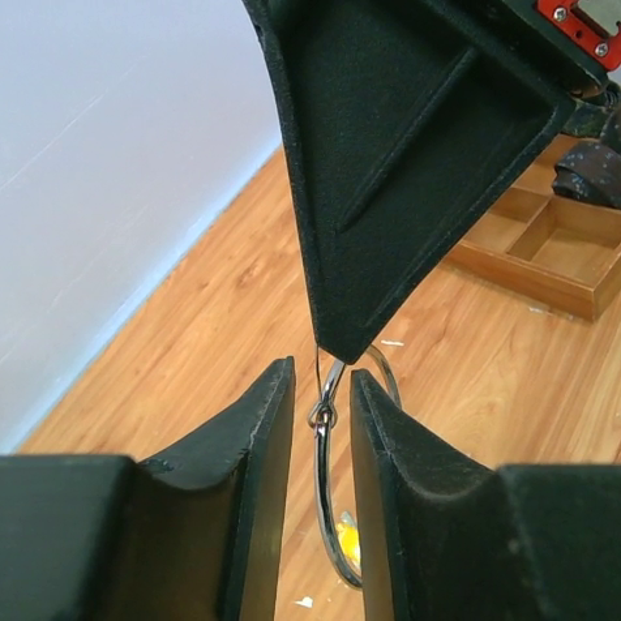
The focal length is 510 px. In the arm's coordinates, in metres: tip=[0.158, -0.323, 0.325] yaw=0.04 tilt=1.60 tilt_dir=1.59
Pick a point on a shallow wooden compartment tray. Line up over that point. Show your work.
Shallow wooden compartment tray: pixel (561, 252)
Spot straight below the gripper: (497, 606)
Offset right in the picture ~ 0.128 m
Offset up in the picture ~ 0.303 m
Picture right, in the arm's axes = (cos(yaw), sin(yaw)) = (cos(0.04), sin(0.04)) = (0.999, 0.040)
Picture up, in the arm's axes = (-sin(yaw), cos(yaw)) = (-0.040, 0.999)
Move = offset right * picture right + offset up * picture up = 0.128 * (0.999, 0.040) + 0.303 * (-0.040, 0.999) = (0.116, 0.308) m
Goal = tip + move = (0.158, -0.323) + (0.116, 0.308) = (0.274, -0.015) m
Length of the move = sqrt(0.116**2 + 0.308**2) = 0.329 m
Already lined up (within 0.02 m)? 0.329 >= 0.02, so no
